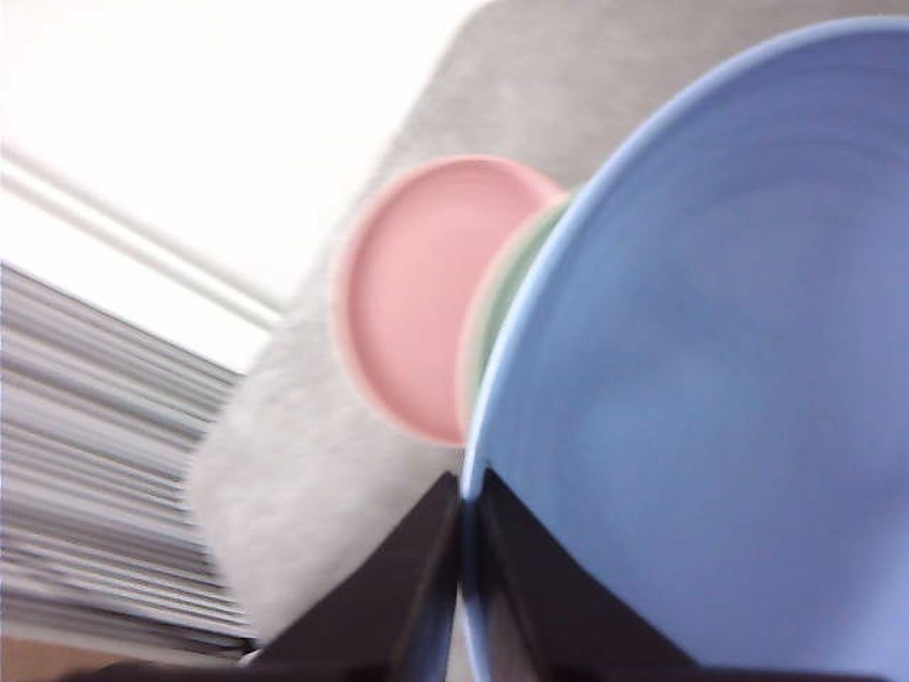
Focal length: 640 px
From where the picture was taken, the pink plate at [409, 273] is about 17.3 inches away.
